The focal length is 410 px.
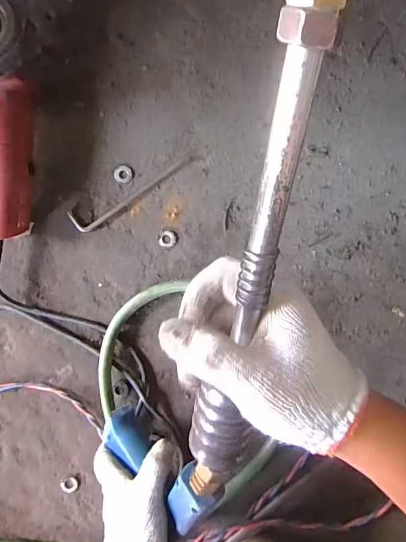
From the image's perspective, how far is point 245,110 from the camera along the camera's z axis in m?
0.553

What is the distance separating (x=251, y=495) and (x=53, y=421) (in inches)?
10.96

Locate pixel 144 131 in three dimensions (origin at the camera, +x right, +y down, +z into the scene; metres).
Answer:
(-0.079, -0.189, 0.556)

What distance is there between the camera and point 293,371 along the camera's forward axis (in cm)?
22.5

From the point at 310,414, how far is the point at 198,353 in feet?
0.232

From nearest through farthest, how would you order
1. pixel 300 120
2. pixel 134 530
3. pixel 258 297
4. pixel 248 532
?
pixel 300 120
pixel 258 297
pixel 134 530
pixel 248 532

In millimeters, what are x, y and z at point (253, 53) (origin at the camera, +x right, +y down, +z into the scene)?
(68, -291, 554)

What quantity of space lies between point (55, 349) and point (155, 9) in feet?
1.565

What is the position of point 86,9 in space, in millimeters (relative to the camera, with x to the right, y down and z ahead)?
(-157, -352, 556)

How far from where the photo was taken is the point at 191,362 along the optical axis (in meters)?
0.222

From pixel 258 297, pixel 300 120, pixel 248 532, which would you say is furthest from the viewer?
pixel 248 532

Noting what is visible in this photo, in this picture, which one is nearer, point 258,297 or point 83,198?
point 258,297

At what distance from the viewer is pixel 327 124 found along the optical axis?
21.36 inches

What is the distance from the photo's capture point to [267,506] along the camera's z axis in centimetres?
53.0

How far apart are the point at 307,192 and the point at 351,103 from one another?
130mm

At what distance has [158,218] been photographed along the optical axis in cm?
55.2

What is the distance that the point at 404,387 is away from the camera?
0.539m

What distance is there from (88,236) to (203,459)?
0.342 m

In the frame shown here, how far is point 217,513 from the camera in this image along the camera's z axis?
53.0 centimetres

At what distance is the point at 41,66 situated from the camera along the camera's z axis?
0.546m

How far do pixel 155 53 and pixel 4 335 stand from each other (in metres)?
0.432

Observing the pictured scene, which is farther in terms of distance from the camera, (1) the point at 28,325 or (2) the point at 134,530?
(1) the point at 28,325

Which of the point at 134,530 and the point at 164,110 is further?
the point at 164,110
